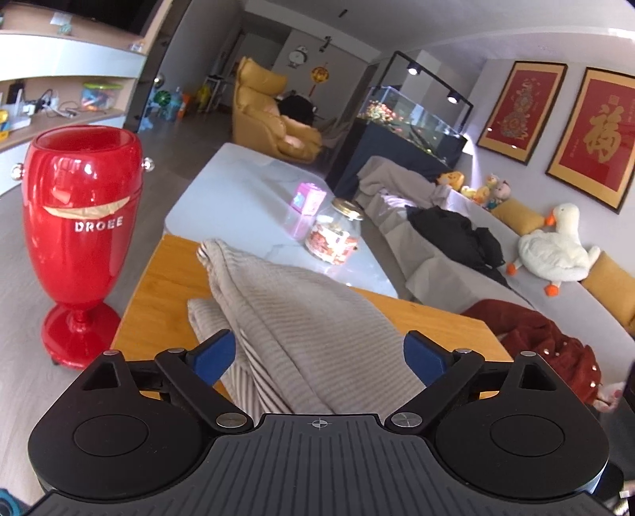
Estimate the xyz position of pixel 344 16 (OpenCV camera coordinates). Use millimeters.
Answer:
(449, -4144, 3718)

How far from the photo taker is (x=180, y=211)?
62.2 cm

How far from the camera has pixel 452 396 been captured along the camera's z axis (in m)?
0.069

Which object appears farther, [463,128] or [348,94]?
[348,94]

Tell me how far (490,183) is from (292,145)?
1.606 metres

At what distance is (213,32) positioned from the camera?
3243 mm

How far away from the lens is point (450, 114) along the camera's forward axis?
2.845 meters

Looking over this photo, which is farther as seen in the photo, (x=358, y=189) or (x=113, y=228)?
(x=358, y=189)

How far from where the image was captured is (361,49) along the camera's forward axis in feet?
15.481

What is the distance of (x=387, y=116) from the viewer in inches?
89.93

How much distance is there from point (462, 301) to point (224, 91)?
607.4 cm

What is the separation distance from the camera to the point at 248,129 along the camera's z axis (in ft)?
6.794

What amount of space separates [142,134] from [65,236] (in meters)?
2.629

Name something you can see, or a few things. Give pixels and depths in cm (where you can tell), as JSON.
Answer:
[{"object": "garment", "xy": [301, 317]}, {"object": "sofa", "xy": [444, 279], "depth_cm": 121.8}, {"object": "glass jar", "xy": [337, 233]}, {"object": "plush goose", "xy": [555, 246], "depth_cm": 129.3}, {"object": "red vase-shaped bin", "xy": [79, 222], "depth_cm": 35.6}, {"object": "white coffee table", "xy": [247, 191], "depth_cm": 92.6}]

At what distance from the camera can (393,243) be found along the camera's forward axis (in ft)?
5.412

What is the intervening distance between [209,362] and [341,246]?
62.5 centimetres

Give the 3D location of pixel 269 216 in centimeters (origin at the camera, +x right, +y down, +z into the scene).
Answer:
(-13.8, -13.2, 83.7)

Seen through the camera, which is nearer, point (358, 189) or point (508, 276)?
point (508, 276)
